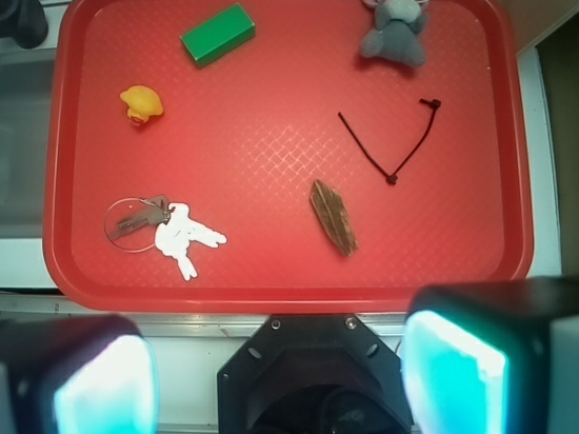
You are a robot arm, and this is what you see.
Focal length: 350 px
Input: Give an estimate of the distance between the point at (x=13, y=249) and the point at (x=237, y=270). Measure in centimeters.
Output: ~20.0 cm
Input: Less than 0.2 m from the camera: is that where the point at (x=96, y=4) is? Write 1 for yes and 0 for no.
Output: 0
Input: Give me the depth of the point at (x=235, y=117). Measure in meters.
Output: ~0.296 m
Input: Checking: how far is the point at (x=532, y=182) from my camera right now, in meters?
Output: ~0.301 m
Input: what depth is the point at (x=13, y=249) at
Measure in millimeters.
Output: ~285 mm
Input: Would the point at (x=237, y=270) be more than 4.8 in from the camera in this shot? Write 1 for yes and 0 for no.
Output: 1
